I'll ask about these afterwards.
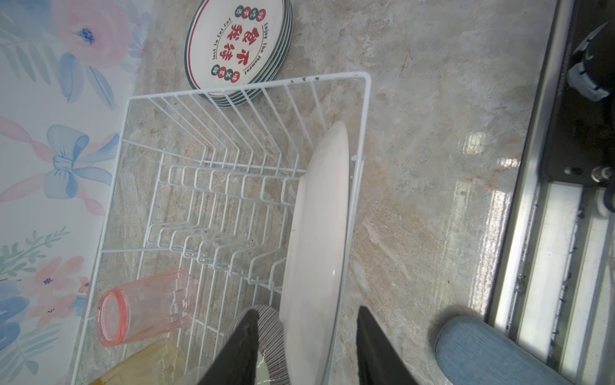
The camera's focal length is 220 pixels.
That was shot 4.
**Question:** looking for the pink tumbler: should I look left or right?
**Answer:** left

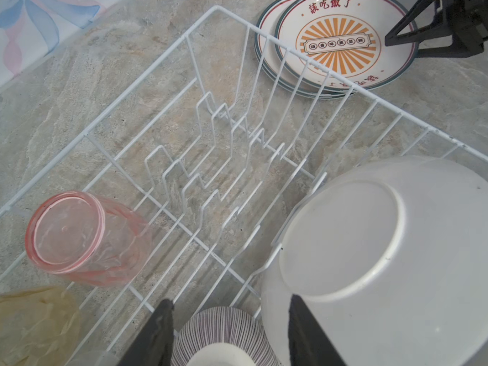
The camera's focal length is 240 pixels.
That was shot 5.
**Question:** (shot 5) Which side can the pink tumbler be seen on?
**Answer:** left

